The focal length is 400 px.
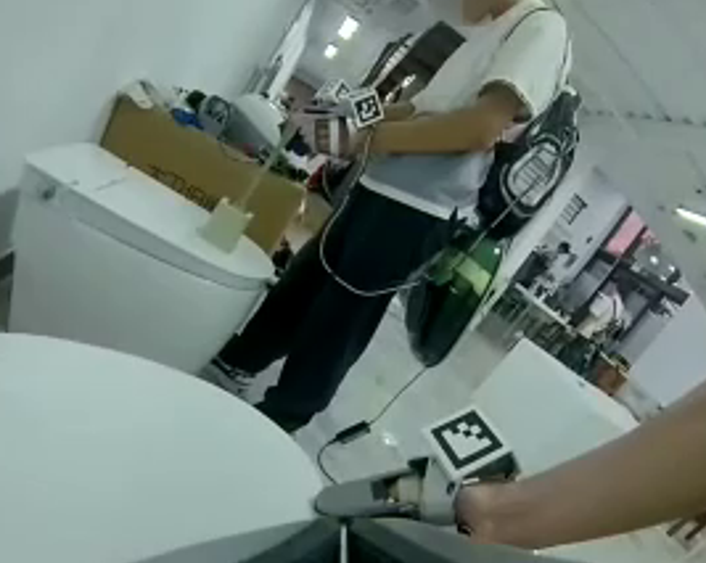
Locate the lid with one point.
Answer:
[51,450]

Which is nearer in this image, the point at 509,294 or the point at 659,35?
the point at 659,35

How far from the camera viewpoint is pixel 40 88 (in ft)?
2.71

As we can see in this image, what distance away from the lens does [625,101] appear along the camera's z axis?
3385 millimetres

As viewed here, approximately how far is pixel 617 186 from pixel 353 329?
15.376 ft

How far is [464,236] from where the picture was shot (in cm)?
97.9

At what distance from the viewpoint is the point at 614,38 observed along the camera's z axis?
8.724 feet

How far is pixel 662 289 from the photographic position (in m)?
4.52

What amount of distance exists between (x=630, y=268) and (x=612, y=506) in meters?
5.53

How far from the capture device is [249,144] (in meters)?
1.59

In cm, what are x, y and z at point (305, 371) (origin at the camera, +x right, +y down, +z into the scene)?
(-13.5, 25.4, 110.3)

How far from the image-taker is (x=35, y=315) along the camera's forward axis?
2.913ft

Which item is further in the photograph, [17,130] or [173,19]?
[173,19]

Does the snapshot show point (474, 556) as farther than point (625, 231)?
No

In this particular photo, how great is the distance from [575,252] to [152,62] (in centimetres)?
476.6

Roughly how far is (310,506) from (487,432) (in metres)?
0.19

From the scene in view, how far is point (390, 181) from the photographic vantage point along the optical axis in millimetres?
946

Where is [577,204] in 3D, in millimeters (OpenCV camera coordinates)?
(2674, -954, 4442)
